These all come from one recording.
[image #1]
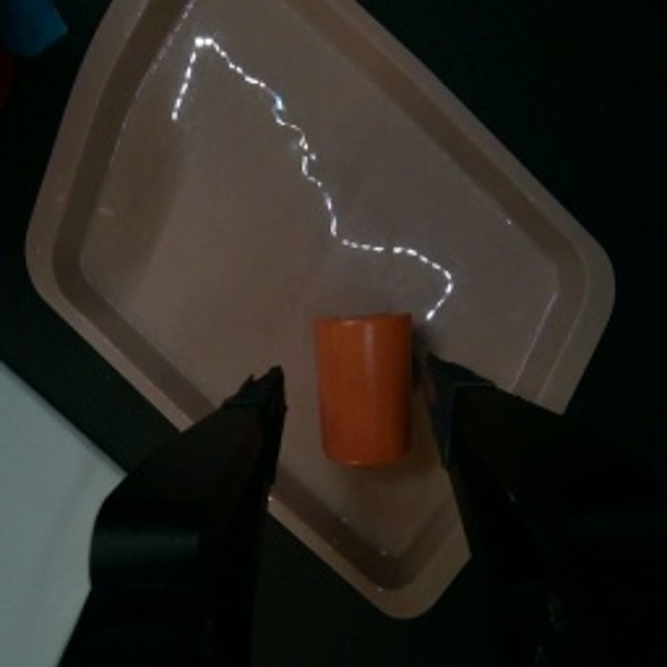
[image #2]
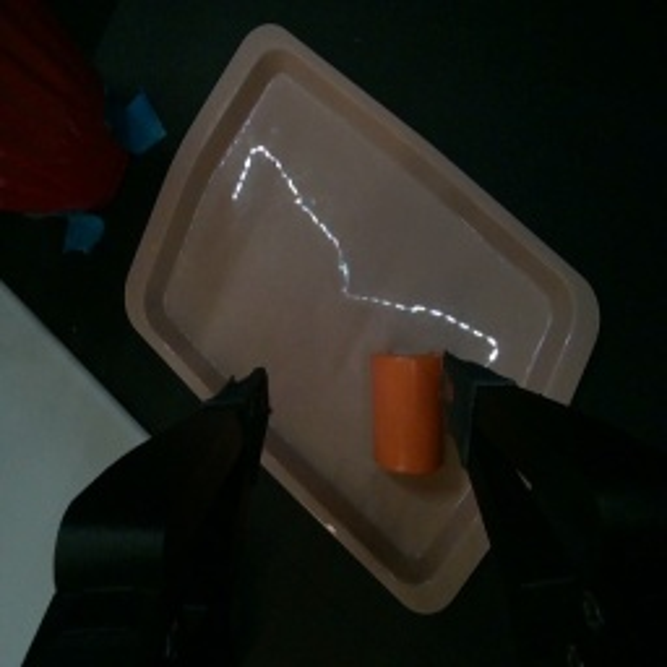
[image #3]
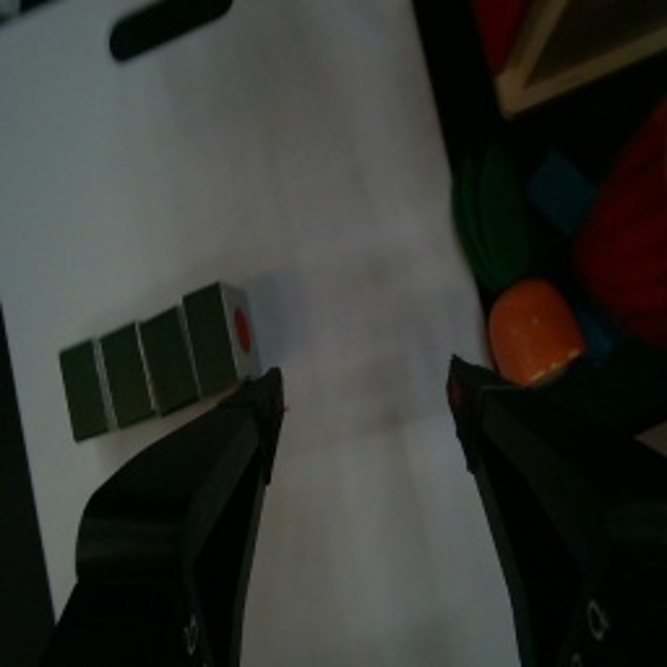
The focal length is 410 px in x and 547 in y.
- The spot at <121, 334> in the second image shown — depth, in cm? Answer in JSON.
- {"estimate_cm": 23.3}
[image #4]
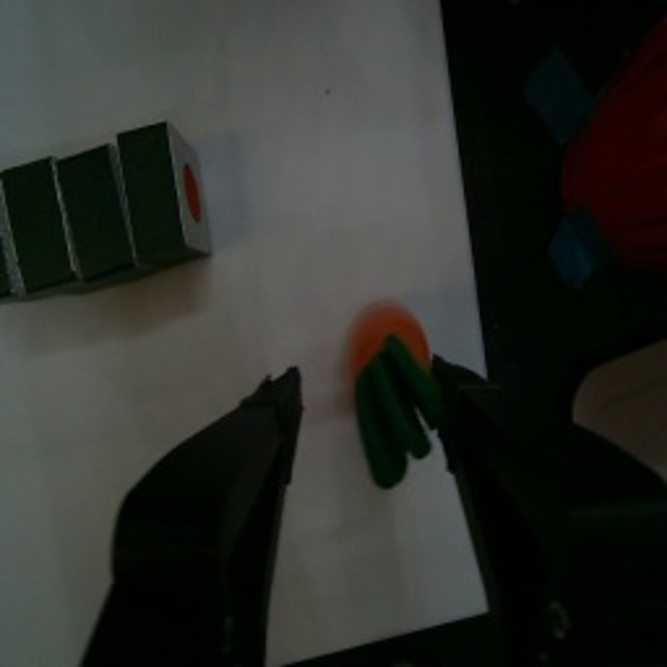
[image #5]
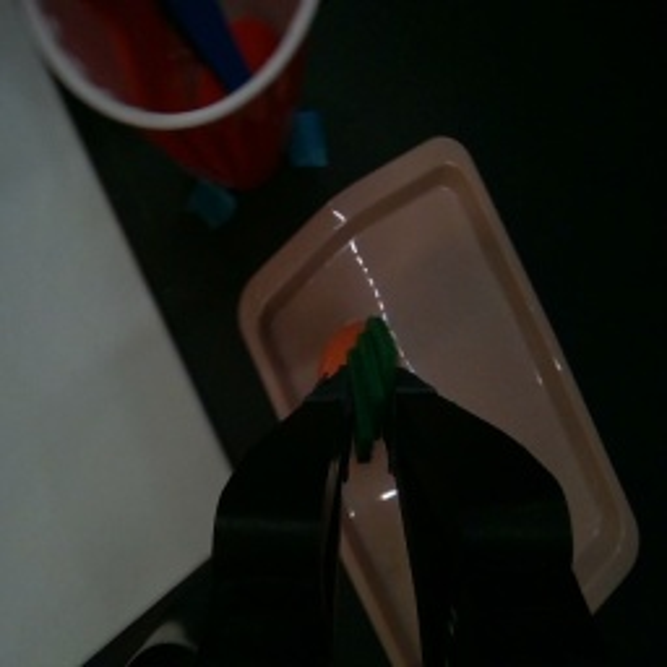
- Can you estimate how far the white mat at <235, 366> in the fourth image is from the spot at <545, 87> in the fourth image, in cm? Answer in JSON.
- {"estimate_cm": 18.1}
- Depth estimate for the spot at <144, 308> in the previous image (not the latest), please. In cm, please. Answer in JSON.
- {"estimate_cm": 19.1}
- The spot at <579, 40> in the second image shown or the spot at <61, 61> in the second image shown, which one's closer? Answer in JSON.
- {"estimate": "spot at <61, 61> in the second image shown"}
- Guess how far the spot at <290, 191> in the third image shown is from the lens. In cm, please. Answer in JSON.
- {"estimate_cm": 22.7}
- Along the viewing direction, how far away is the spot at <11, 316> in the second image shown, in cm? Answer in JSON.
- {"estimate_cm": 23.8}
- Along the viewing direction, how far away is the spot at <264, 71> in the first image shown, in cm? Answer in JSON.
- {"estimate_cm": 17.2}
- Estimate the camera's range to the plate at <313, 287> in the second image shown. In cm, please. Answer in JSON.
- {"estimate_cm": 22.1}
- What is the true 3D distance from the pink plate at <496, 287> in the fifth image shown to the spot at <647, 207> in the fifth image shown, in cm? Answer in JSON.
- {"estimate_cm": 11.0}
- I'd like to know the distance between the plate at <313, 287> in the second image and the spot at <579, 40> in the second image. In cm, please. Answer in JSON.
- {"estimate_cm": 16.8}
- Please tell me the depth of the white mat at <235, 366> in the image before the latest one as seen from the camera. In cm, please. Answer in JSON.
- {"estimate_cm": 19.4}
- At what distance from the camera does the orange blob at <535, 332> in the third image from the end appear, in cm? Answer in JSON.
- {"estimate_cm": 19.6}
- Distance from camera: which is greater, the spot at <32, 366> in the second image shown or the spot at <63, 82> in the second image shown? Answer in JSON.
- {"estimate": "spot at <32, 366> in the second image shown"}
